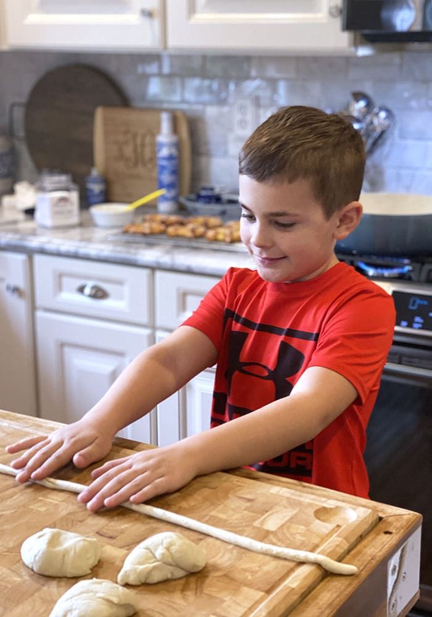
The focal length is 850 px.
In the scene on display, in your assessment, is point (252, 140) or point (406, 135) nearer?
point (252, 140)

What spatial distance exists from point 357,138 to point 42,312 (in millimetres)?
1469

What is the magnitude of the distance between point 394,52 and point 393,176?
34 cm

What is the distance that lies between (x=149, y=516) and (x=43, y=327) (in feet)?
5.40

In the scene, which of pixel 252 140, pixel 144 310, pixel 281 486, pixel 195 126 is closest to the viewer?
pixel 281 486

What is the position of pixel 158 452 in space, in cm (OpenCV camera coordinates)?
(-6, 16, 95)

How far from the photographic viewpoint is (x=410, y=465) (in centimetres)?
189

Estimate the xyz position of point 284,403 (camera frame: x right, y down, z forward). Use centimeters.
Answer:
(8, 12, 104)

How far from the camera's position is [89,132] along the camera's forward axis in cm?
292

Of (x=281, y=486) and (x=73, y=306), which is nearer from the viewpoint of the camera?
(x=281, y=486)

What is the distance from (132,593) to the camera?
71 cm

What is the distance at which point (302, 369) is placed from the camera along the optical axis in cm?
119

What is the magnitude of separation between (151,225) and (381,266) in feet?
2.34

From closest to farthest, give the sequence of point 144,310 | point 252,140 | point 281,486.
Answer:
point 281,486
point 252,140
point 144,310

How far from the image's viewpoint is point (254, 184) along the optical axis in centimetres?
112

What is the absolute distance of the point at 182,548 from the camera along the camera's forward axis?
29.7 inches

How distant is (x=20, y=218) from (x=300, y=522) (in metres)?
2.05

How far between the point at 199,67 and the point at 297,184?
1.72 metres

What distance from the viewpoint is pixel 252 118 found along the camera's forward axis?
264 cm

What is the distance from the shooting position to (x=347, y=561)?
78 cm

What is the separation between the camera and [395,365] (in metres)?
1.85

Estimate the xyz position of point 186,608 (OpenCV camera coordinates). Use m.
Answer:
(-0.02, 0.25, 0.71)

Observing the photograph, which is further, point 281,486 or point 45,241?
point 45,241
